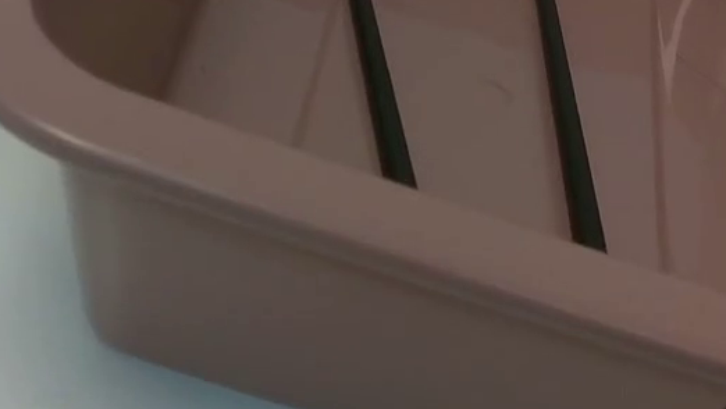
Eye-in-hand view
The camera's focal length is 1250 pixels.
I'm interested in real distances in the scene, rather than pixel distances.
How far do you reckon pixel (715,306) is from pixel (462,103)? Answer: Somewhere around 16.1 cm.
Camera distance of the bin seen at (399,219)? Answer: The bin seen at (399,219) sits about 17.5 cm away.
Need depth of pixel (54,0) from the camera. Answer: It's about 19.7 cm away.
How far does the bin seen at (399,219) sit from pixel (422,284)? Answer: It's about 1.0 cm.
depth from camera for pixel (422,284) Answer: That's 17.6 cm.
